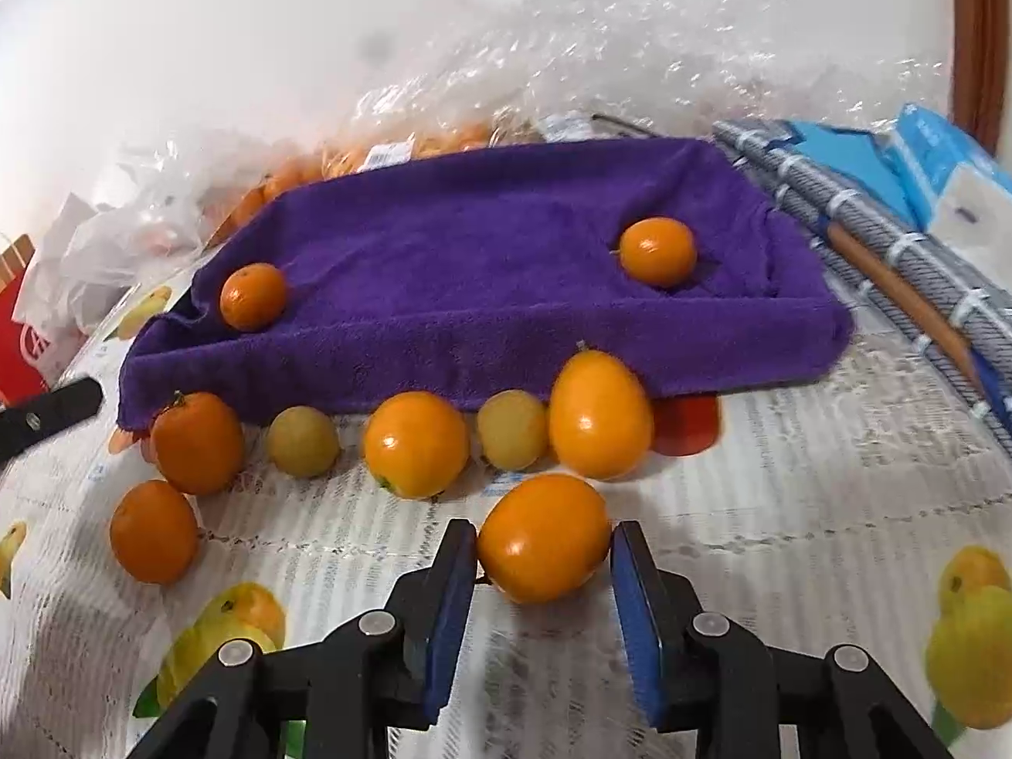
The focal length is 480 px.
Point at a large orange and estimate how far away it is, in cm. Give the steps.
Location: (416, 443)
Endpoints: (378, 407), (453, 481)
Size in the image = sqrt((453 - 378)^2 + (481 - 407)^2) = 105 px
Actual size: about 3.3 cm
Depth = focal length * actual size / size in the image = 480 * 3.3 / 105 = 15.1 cm
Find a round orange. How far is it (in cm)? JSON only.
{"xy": [545, 537], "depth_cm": 10.9}
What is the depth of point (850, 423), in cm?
15.3
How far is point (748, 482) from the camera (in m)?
0.14
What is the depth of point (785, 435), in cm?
15.4
